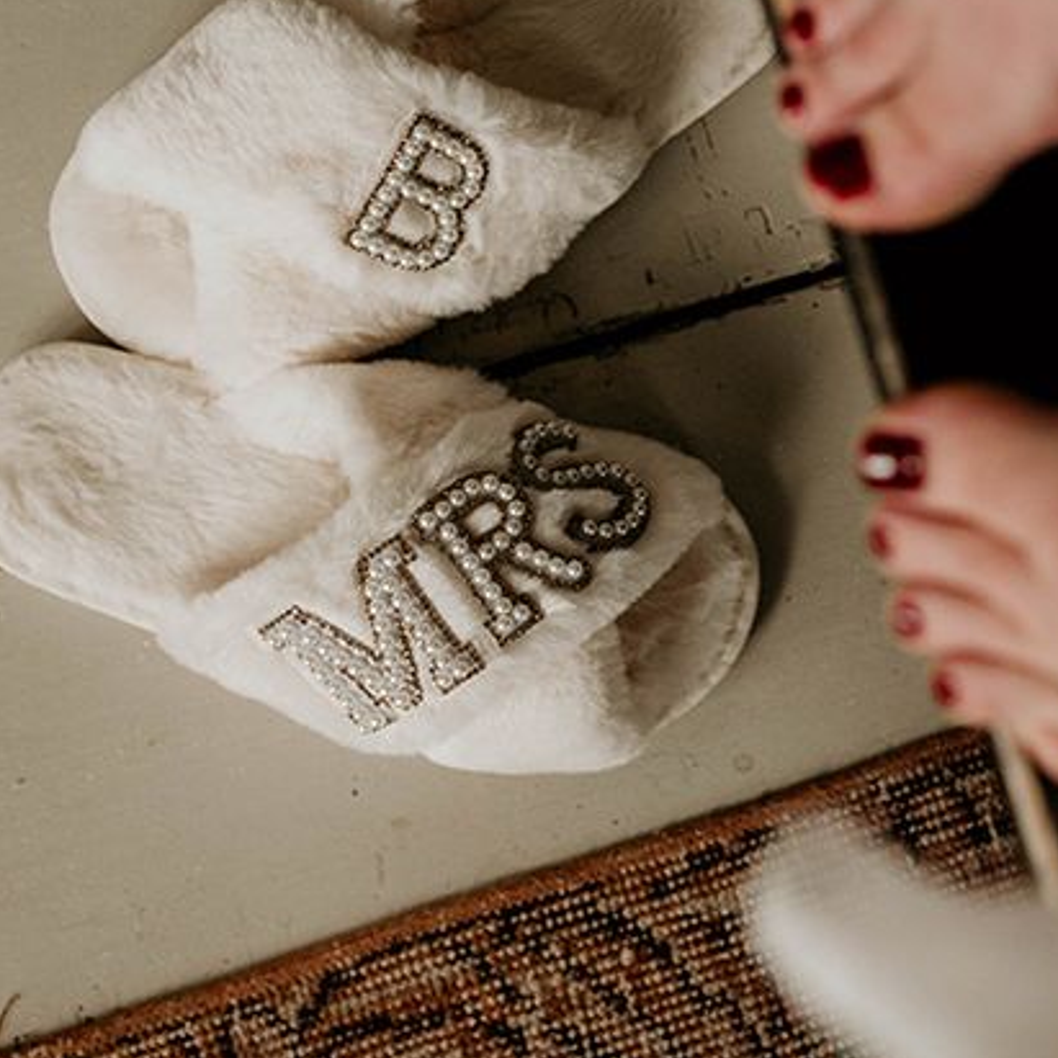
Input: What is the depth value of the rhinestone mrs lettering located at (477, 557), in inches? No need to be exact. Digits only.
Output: 35
